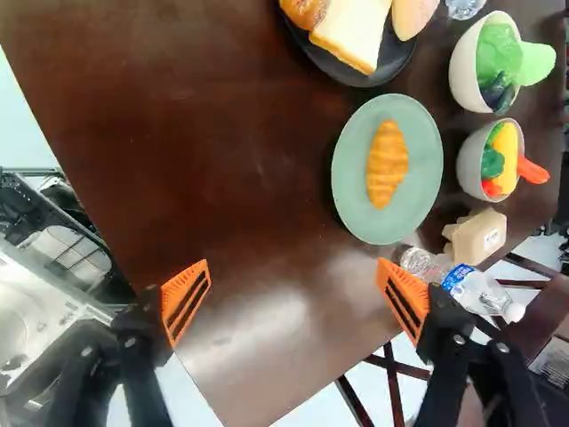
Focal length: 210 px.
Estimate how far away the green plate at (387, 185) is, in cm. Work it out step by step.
True span ≈ 26.3 cm
Edges: (387, 93), (387, 245)
Apparent span = 245 - 93 = 152 px
Distance from the camera = focal length · true span / apparent span = 210 · 26.3 / 152 = 36.3 cm
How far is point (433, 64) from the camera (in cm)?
39.6
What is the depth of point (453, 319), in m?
0.111
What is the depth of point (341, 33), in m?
0.289
